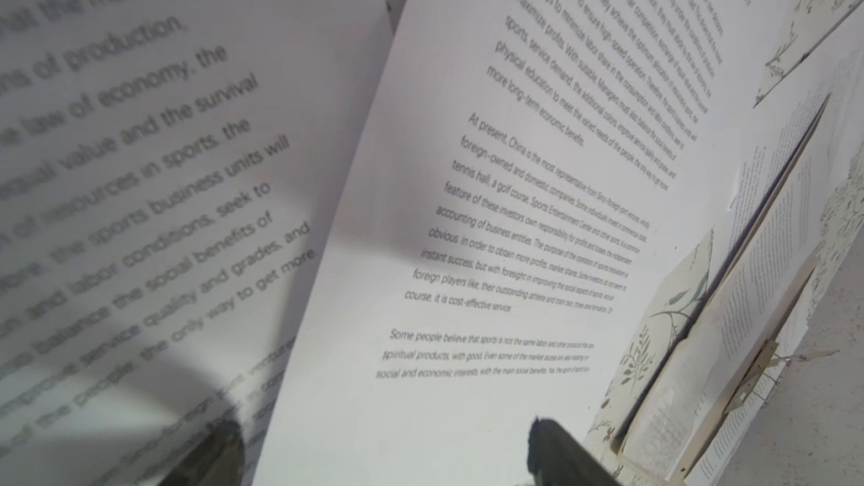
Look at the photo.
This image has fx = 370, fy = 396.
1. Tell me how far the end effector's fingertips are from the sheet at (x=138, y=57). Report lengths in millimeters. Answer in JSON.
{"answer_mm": 95}
